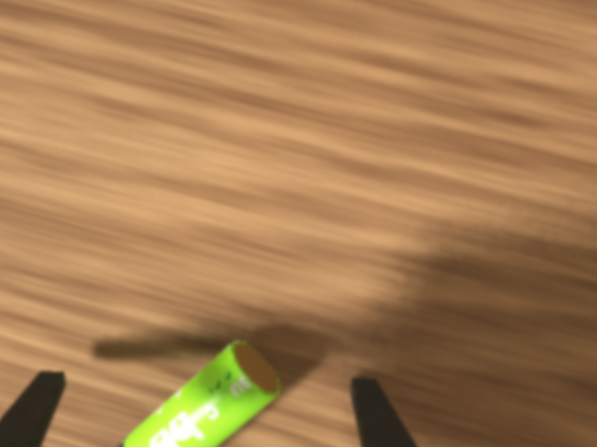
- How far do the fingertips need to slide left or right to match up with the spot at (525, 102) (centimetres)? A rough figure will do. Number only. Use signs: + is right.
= 8
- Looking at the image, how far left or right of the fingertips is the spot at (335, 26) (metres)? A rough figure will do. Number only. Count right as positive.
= 0.03
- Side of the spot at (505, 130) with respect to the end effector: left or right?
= right
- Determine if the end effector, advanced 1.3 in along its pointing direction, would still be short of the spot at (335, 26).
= no
